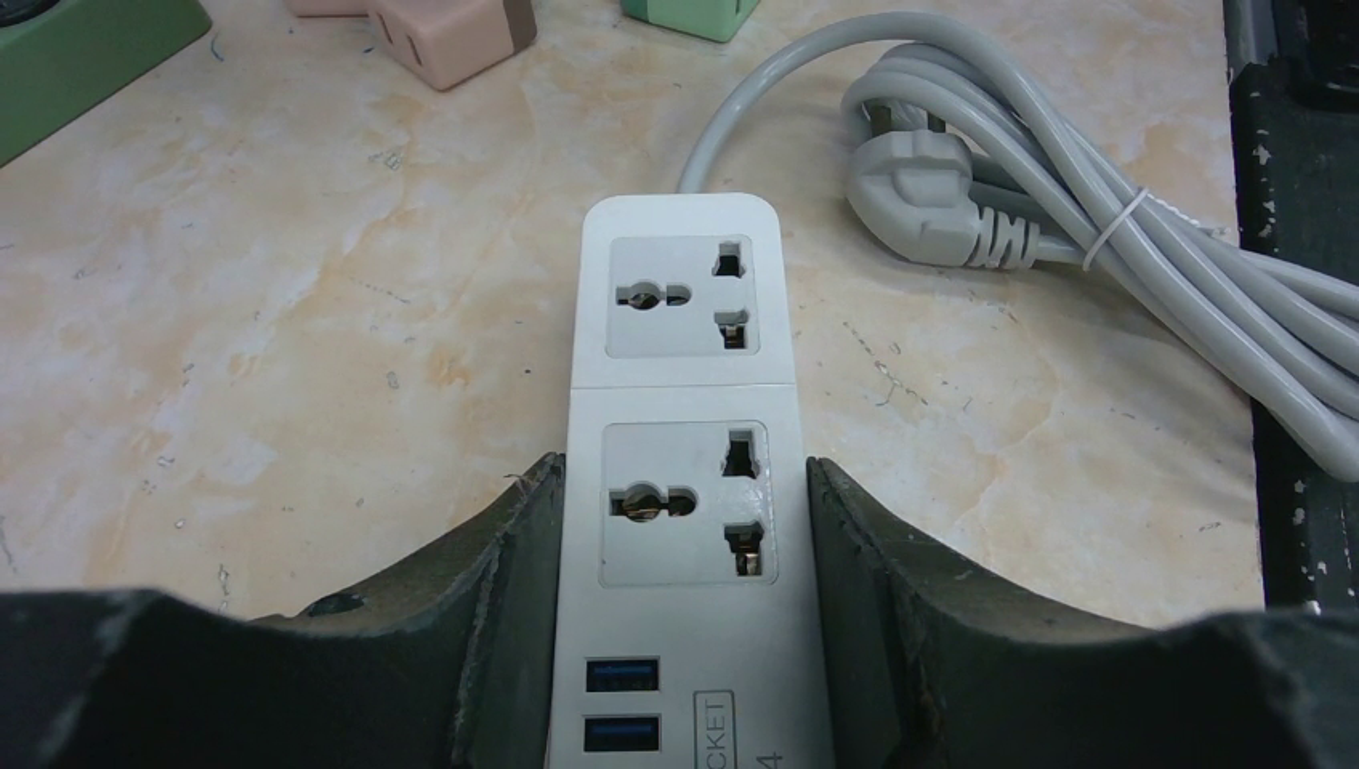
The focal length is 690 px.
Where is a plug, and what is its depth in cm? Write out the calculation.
Pixel: (907, 191)
Endpoints: (874, 138), (988, 266)
Span in pixels = √((988 - 874)² + (266 - 138)²) = 171 px
Actual span ≈ 4.8 cm
Depth = focal length × actual span / span in pixels = 690 × 4.8 / 171 = 19.4 cm
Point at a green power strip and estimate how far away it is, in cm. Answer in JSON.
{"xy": [87, 47], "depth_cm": 23.4}
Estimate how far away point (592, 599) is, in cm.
12.6
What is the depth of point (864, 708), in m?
0.10
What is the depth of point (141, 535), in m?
0.17
